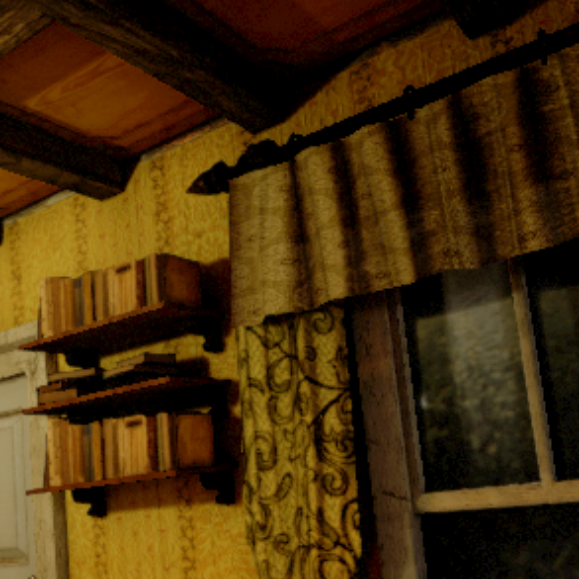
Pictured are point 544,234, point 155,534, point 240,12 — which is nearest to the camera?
point 544,234

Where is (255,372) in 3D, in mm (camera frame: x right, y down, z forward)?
(-95, 268, 2013)

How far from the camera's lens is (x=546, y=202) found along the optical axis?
151cm

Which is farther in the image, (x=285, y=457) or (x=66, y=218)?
(x=66, y=218)

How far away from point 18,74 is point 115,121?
364 millimetres

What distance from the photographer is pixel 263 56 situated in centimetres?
221

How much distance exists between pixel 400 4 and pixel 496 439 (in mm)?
1334

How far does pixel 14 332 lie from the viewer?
3.07 meters

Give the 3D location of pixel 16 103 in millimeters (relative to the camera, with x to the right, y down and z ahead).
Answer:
(-891, -605, 2431)

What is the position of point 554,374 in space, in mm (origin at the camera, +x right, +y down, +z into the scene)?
(747, 239, 1670)

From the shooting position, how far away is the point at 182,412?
7.26 feet

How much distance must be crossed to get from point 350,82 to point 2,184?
1635mm

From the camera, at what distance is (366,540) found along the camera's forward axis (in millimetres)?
1881

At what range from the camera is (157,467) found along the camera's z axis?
214cm

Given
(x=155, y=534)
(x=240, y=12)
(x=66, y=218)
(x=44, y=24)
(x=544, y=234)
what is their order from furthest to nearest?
(x=66, y=218) → (x=155, y=534) → (x=240, y=12) → (x=44, y=24) → (x=544, y=234)

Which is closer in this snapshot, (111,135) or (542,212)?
(542,212)

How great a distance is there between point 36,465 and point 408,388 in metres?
1.84

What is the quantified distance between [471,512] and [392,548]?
0.86 ft

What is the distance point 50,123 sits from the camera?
8.39 feet

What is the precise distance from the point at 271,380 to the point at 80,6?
110 centimetres

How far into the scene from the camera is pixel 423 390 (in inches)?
75.3

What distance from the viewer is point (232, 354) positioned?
2337mm

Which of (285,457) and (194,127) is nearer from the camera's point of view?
(285,457)
